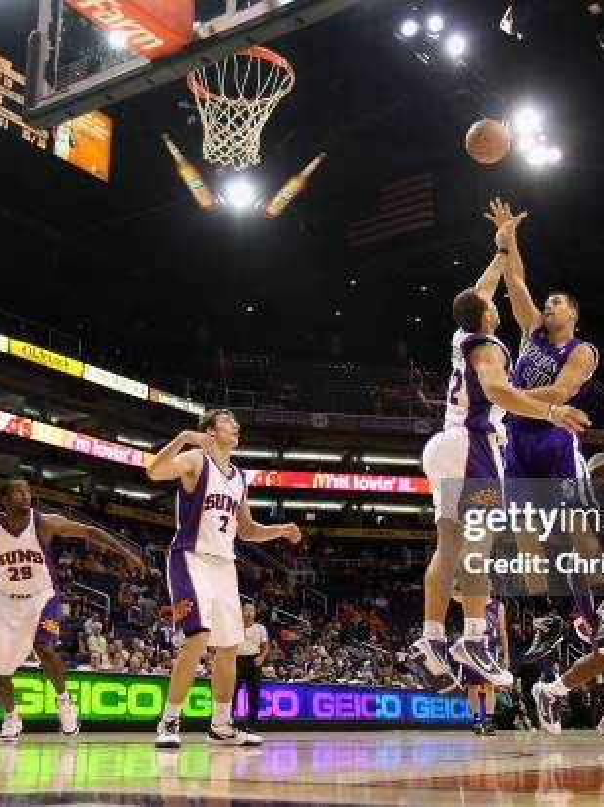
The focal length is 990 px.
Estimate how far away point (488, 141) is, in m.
6.570
